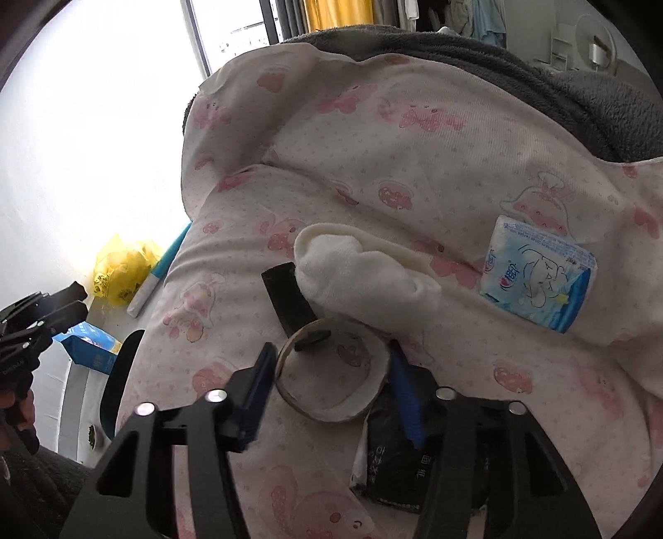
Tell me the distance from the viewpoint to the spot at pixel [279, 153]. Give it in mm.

Around 249mm

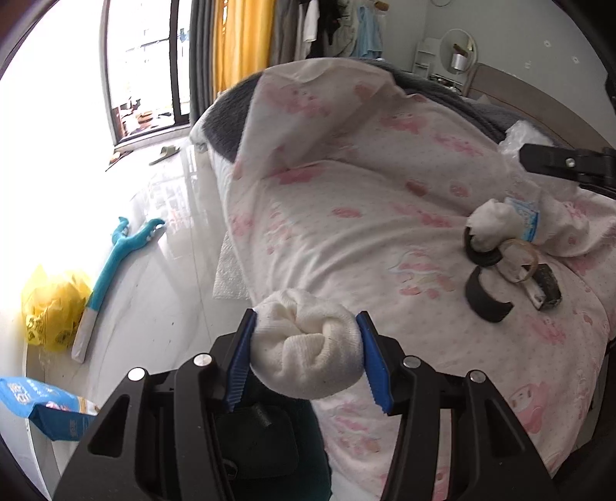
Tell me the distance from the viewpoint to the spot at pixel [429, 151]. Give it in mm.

Around 265mm

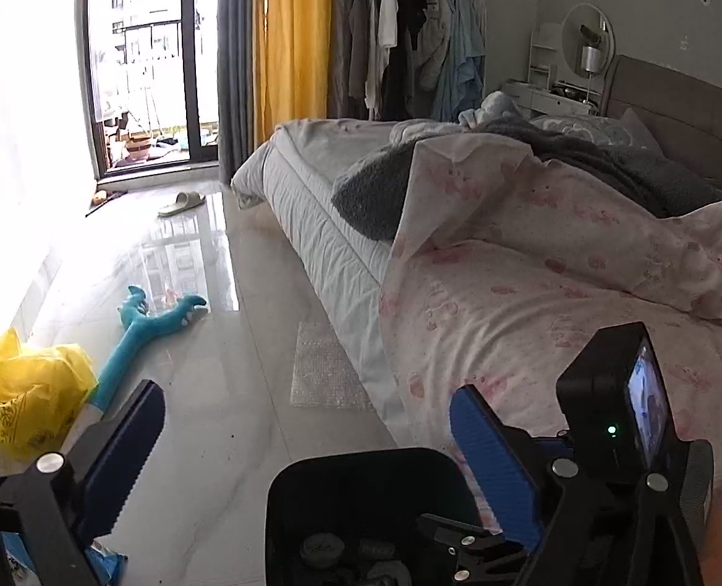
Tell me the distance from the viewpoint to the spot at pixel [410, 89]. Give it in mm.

Around 1858mm

